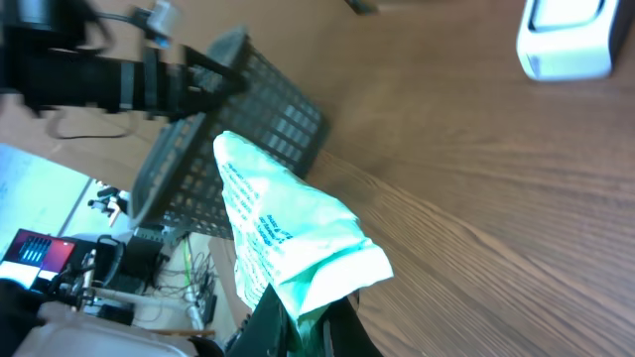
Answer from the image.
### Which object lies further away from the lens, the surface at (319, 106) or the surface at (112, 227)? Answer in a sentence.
My answer is the surface at (112, 227).

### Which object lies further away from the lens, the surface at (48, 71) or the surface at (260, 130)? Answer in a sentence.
My answer is the surface at (260, 130).

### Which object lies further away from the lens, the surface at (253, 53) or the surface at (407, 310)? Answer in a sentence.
My answer is the surface at (253, 53).

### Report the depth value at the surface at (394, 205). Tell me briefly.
Somewhere near 51.0 cm.

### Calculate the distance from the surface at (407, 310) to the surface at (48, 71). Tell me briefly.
Around 51.2 cm.

